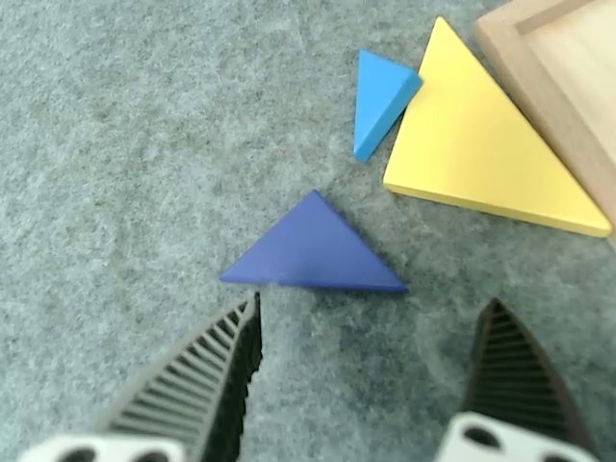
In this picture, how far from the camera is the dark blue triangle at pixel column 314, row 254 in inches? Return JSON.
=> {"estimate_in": 5.8}
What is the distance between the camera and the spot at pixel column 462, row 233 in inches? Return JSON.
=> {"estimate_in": 5.7}
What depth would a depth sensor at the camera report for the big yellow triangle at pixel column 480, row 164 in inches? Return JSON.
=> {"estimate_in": 5.6}
